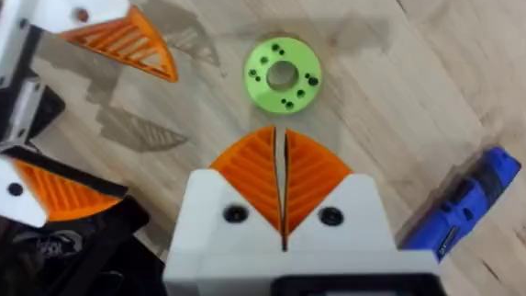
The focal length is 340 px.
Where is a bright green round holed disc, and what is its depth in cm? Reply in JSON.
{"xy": [283, 101], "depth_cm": 39.7}
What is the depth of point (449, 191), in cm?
44.9
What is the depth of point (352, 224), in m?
0.114
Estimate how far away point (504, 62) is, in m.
0.402
